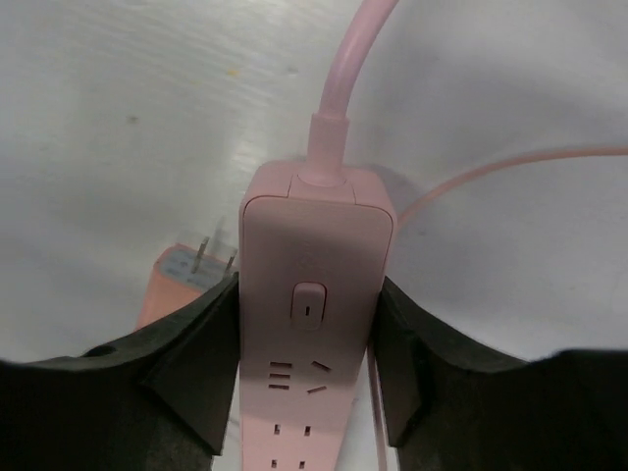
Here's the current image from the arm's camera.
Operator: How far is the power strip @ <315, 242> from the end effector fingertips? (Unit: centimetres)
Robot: 4.3 cm in a straight line.
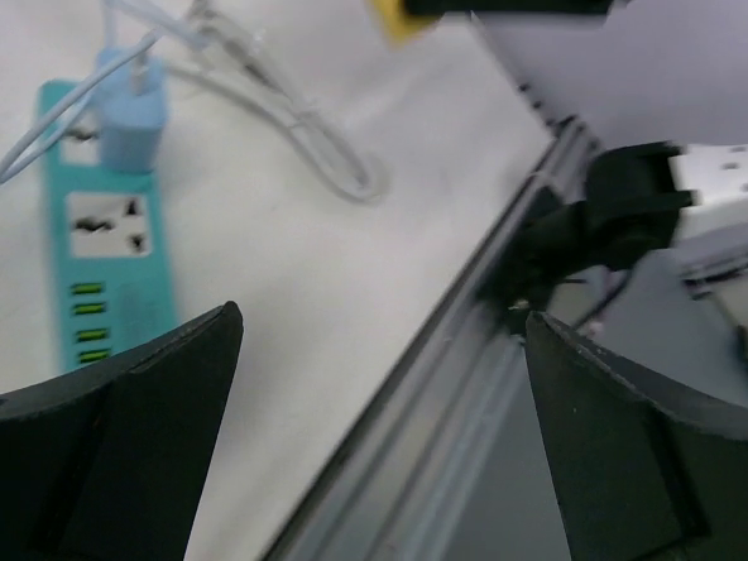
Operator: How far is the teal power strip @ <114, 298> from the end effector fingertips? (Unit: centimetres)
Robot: 15.0 cm in a straight line.
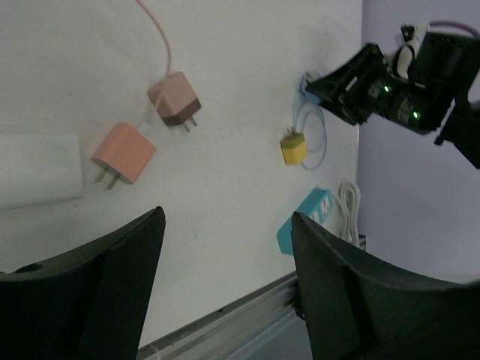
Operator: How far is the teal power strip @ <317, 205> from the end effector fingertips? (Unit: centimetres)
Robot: 43.1 cm in a straight line.
